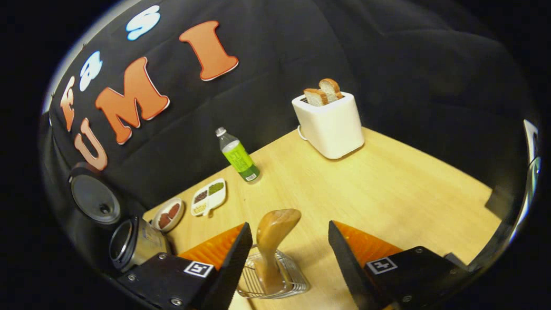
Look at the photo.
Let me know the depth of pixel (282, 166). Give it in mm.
522 mm, roughly.

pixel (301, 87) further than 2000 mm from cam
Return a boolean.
False

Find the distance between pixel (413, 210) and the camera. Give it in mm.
Maybe 195 mm.

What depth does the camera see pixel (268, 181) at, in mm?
About 491 mm from the camera.

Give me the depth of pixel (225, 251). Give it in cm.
Estimated at 9.3 cm.

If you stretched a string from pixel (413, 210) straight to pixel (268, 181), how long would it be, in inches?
Just about 15.2 in.

